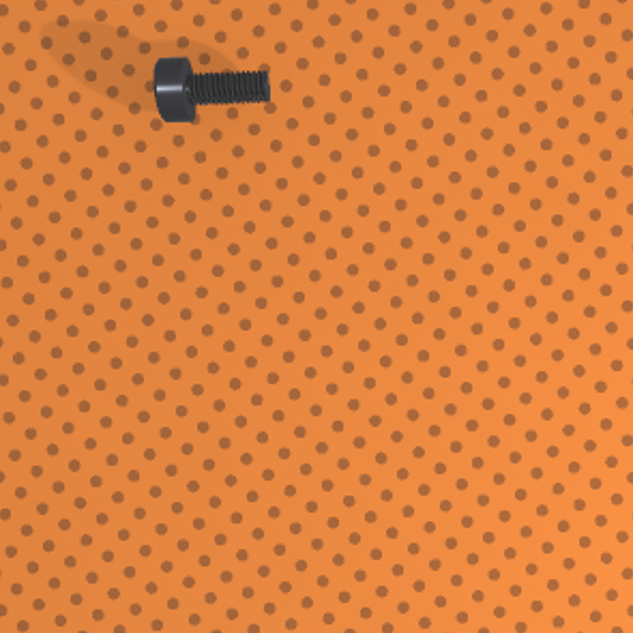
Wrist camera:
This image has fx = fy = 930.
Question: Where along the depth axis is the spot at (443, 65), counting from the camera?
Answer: Approximately 35 centimetres.

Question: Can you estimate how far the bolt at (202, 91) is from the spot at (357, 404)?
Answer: Approximately 13 centimetres.

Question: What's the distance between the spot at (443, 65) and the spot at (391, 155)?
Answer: Approximately 4 centimetres.

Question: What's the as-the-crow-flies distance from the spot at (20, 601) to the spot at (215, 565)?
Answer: Approximately 8 centimetres.

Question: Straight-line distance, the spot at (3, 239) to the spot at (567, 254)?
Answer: Approximately 21 centimetres.

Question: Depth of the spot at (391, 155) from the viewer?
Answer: Approximately 35 centimetres.

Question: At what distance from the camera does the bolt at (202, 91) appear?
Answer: Approximately 34 centimetres.

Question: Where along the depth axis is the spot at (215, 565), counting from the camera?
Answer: Approximately 35 centimetres.

